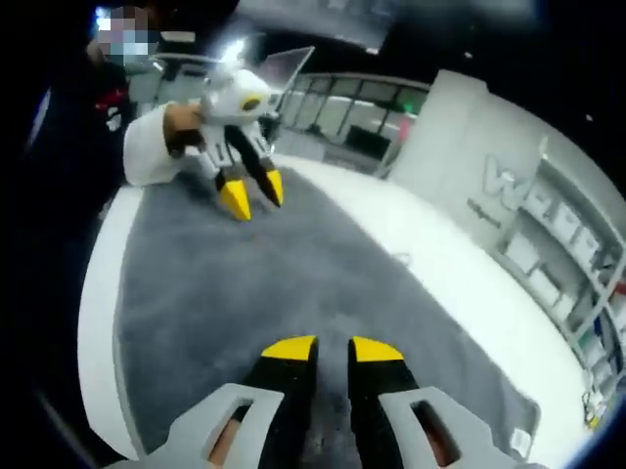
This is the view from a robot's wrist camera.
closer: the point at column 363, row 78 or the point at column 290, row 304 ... point at column 290, row 304
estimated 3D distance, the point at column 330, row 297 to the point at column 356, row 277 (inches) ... 2.1
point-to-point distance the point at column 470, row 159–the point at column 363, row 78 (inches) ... 115.2
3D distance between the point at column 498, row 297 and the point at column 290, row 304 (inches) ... 20.9
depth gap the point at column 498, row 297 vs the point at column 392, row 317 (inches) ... 7.5
